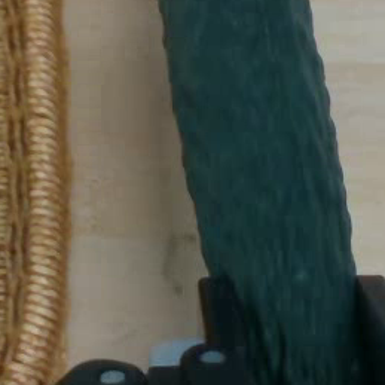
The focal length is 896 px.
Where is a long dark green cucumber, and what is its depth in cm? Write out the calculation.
Location: (253, 124)
Edges: (186, 178), (336, 152)
Size in pixels = √((336 − 186)² + (178 − 152)²) = 152 px
Actual size ≈ 3.3 cm
Depth = focal length × actual size / size in pixels = 896 × 3.3 / 152 = 19.5 cm
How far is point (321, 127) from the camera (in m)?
0.197
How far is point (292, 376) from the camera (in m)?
0.179
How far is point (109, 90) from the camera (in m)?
0.343
